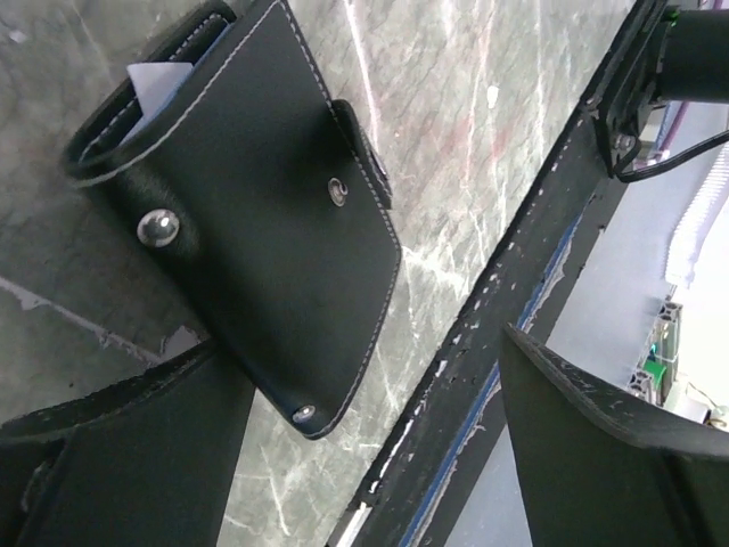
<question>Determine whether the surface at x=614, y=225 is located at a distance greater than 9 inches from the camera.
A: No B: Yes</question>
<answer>B</answer>
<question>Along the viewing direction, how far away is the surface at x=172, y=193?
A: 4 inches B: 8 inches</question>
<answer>A</answer>
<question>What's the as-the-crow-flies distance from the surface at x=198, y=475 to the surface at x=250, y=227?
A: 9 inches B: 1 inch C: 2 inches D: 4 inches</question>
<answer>C</answer>
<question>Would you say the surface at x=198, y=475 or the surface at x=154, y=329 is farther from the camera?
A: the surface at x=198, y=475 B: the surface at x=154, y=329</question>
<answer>B</answer>
